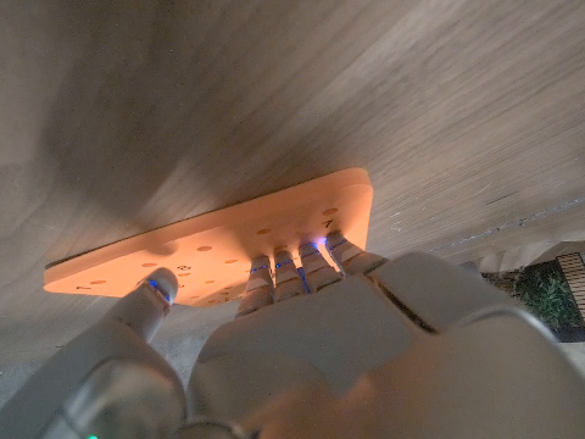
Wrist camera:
In this picture, how far from the camera is the surface at (14, 210) in inches? Tell me briefly. Roughly 2.9 inches from the viewpoint.
Measure the surface at (468, 61) to the surface at (14, 210), straight line. (Unit: inches) Answer in a sentence. I get 4.8 inches.
The surface at (566, 51) vs the surface at (89, 250): is the first one nearer the camera? Write 1 for yes and 0 for no. 1
Tell me: the surface at (468, 61) or the surface at (573, 192), which is nearer the camera? Answer in a sentence. That would be the surface at (468, 61).
Measure how far the surface at (77, 161) and the surface at (89, 250) are from each other. (Unit: inches) Tell me briefly. About 2.1 inches, straight-line.
Length of the straight line joining the surface at (503, 74) and the surface at (573, 192) in inches? Tell me briefly. Close to 4.8 inches.
Under 4 inches from the camera, the surface at (77, 161)? Write 1 for yes and 0 for no. 1
